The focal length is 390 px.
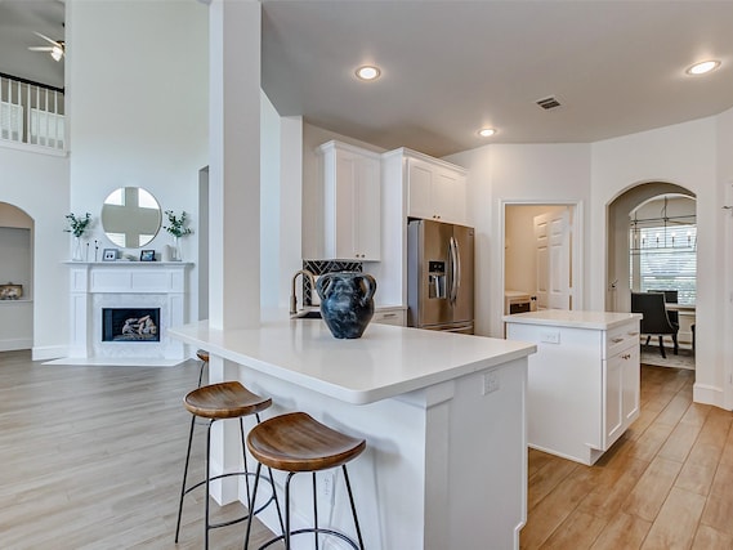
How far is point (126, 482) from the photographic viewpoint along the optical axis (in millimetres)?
2262

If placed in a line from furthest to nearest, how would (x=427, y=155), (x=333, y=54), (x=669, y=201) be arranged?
1. (x=669, y=201)
2. (x=427, y=155)
3. (x=333, y=54)

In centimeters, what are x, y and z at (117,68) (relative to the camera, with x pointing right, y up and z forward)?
(-362, 300, 565)

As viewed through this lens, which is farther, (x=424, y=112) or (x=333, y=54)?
(x=424, y=112)

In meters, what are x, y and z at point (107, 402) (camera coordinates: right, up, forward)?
(-2.43, -1.19, 3.63)

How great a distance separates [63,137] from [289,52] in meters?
5.02

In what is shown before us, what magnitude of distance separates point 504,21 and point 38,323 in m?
6.54

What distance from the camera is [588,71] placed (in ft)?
9.46

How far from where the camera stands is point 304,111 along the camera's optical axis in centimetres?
359

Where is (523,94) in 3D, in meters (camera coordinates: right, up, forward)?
(1.31, 1.50, 3.27)

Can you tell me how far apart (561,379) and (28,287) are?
24.7ft

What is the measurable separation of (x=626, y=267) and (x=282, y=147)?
5.01 meters

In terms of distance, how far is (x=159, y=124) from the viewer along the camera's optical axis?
5.76 m

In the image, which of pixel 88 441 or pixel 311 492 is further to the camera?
pixel 88 441

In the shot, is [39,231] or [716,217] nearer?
[716,217]

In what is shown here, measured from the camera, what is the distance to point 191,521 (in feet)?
6.32

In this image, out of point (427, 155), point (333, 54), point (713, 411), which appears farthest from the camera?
point (427, 155)

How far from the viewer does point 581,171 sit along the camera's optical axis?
177 inches

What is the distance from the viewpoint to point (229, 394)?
1781 mm

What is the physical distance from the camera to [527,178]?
4.49m

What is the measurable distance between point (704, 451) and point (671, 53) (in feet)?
8.82

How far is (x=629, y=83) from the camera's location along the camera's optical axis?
3.08 metres

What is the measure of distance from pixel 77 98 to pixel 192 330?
546 centimetres
